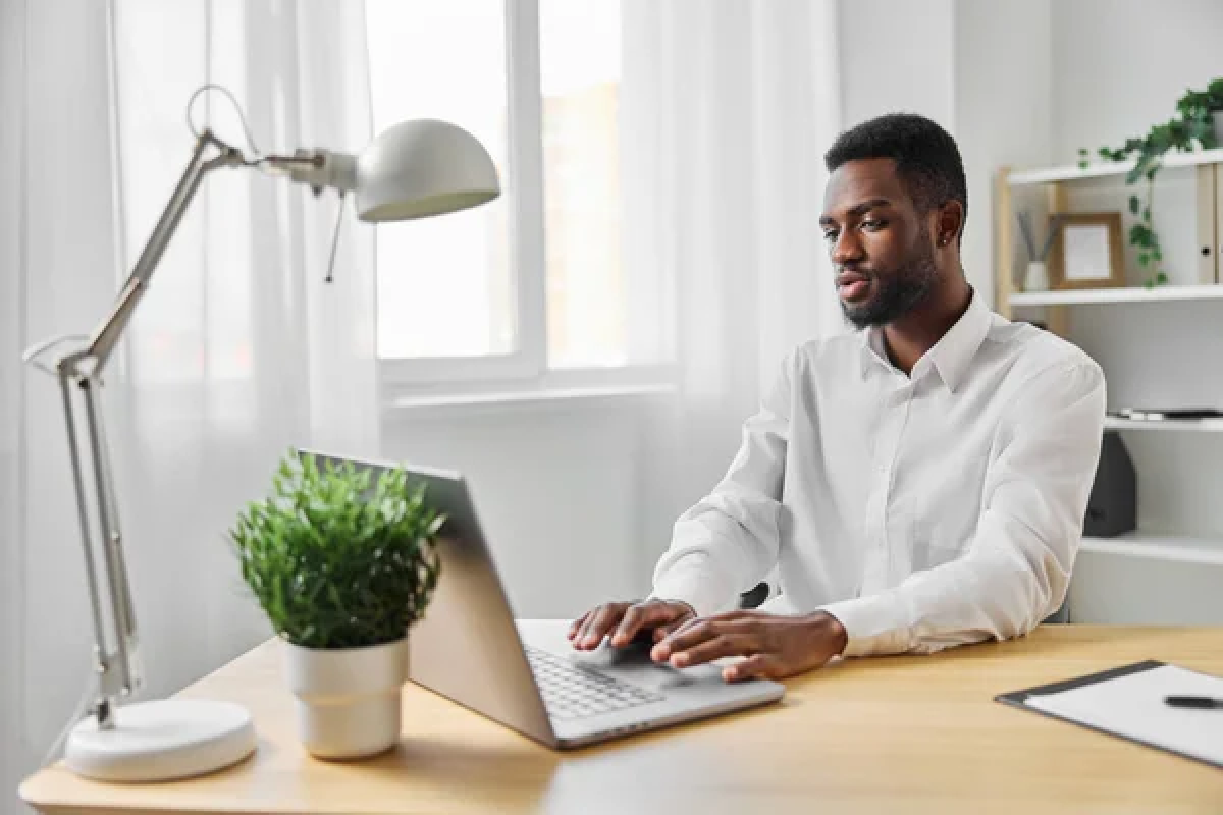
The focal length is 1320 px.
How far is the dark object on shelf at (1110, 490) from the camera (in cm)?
330.5
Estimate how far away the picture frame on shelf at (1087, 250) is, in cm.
336.5
